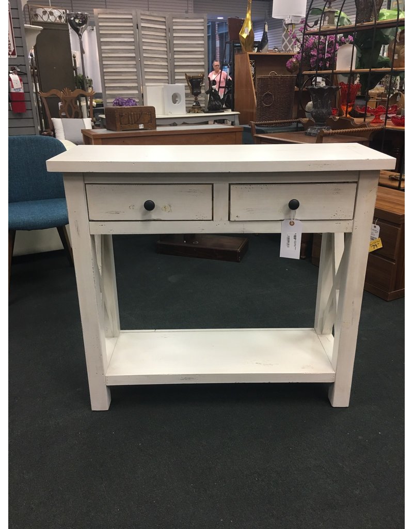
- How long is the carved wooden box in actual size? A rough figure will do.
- 0.3 m
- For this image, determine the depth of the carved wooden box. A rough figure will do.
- 3.8 m
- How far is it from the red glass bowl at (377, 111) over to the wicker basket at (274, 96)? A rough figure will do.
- 0.7 m
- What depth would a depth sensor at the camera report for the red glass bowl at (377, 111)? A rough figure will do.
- 4.1 m
